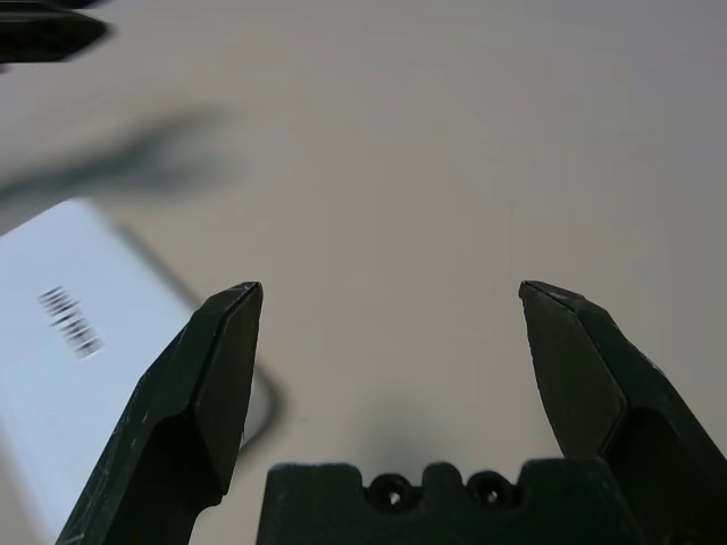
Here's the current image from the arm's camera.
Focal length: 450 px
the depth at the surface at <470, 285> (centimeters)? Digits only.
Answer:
22.1
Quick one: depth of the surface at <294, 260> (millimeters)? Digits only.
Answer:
248
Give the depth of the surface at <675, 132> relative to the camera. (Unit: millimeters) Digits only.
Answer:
278
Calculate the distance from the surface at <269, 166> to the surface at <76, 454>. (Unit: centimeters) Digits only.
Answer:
20.2
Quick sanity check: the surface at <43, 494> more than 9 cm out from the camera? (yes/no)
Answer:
Yes
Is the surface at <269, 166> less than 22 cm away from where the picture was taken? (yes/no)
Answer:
No
